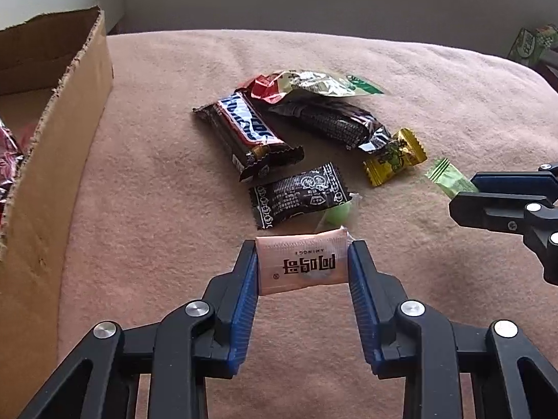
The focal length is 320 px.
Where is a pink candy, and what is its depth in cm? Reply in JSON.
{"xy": [302, 262], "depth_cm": 11.4}
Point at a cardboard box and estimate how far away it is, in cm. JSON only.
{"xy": [50, 156], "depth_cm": 10.7}
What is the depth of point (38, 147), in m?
0.09
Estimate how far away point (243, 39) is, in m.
0.28
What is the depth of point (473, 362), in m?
0.06
